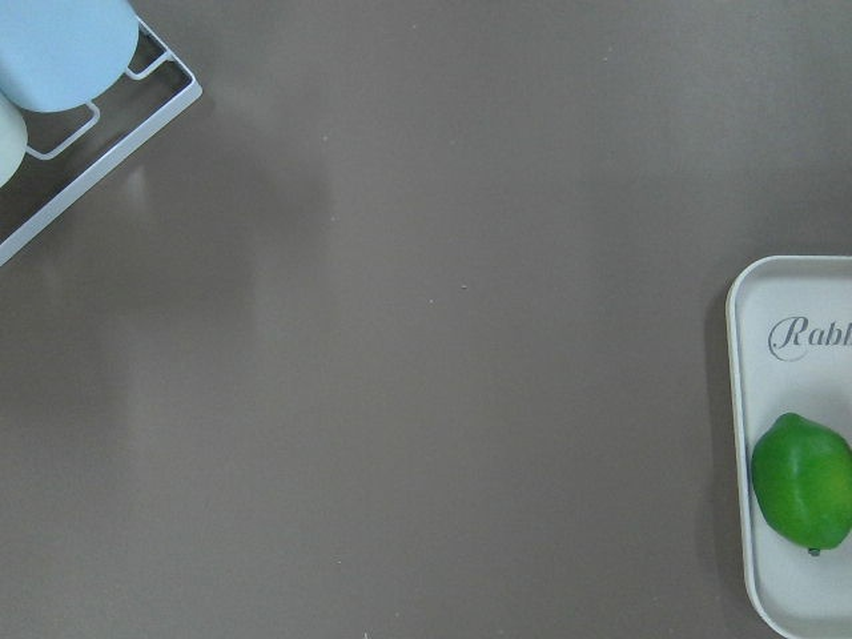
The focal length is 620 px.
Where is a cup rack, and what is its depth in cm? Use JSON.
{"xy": [80, 120], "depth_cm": 38.4}
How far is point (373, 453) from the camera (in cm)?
36.1
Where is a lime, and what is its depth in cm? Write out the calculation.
Location: (802, 482)
Edges: (801, 416), (801, 546)
Span in the image = 546 - 416 = 130 px
True span ≈ 6.9 cm
Distance = focal length × true span / span in the image = 620 × 6.9 / 130 = 32.9 cm
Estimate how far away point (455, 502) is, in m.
0.358
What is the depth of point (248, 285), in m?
0.375
